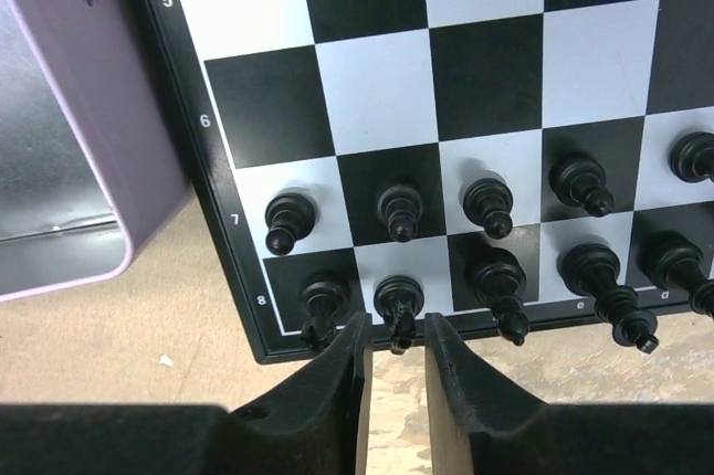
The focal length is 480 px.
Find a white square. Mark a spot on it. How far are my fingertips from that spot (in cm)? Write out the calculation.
Where the fingertips would meet: at (398, 322), depth ≈ 15.0 cm
White square: at (376, 72), depth ≈ 13.5 cm
Ahead = object depth - fingertip depth = 13.5 - 15.0 = -1.5 cm
Right of the fingertips ≈ -0.6 cm
Down from the fingertips ≈ -7.2 cm
Straight-line distance = √(ahead² + right² + down²) = √((-1.5)² + (-0.6)² + (-7.2)²) = 7.4 cm
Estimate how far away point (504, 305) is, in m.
0.15
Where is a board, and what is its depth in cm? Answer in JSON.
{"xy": [344, 94], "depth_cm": 13.8}
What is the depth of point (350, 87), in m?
0.14
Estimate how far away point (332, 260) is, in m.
0.16
